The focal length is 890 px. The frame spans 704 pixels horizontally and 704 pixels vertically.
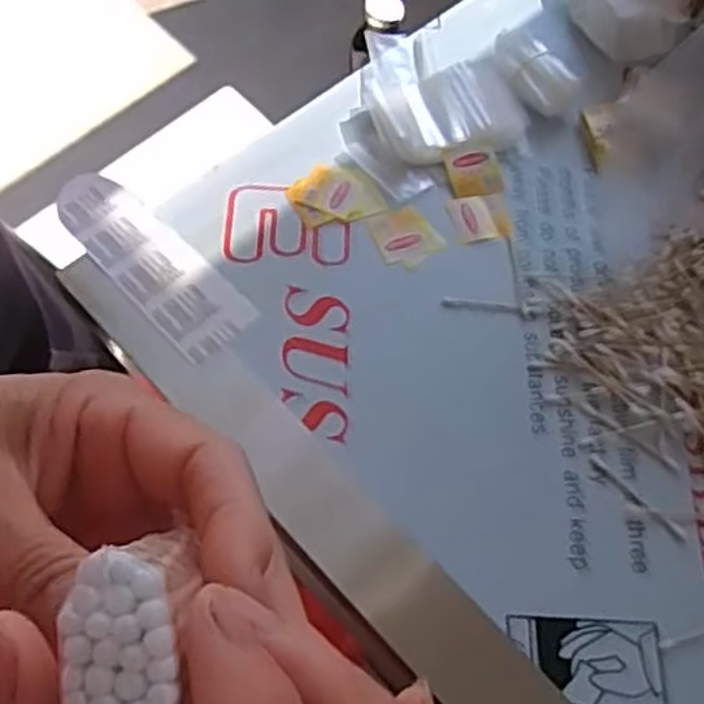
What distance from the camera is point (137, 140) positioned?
126.5 cm

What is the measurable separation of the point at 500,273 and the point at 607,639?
0.259m

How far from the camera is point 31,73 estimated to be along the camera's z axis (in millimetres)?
1543

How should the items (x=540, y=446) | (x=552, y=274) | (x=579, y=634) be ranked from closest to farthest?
1. (x=579, y=634)
2. (x=540, y=446)
3. (x=552, y=274)

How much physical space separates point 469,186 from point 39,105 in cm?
111.0

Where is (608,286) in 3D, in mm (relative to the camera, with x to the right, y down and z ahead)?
(182, -47, 637)

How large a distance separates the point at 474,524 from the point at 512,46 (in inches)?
15.33

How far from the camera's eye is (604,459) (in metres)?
0.584

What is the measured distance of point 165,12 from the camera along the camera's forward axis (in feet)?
4.581

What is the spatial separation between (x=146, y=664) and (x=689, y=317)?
0.567 m

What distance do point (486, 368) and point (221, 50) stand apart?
93.3cm

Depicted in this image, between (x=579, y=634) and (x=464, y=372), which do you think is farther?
(x=464, y=372)

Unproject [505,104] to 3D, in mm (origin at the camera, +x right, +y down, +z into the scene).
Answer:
(122, -196, 706)

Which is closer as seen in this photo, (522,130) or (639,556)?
(639,556)

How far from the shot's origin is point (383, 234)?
66.2cm

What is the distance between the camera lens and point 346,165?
0.690 m

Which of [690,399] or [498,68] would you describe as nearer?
[690,399]

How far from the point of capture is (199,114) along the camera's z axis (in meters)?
1.321

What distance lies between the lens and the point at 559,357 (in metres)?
0.617

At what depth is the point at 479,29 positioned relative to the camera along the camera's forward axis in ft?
2.543

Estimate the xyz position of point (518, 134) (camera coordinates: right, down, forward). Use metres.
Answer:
(0.130, -0.170, 0.696)

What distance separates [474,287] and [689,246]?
0.157m

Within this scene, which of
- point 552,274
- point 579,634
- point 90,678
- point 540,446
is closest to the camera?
point 90,678
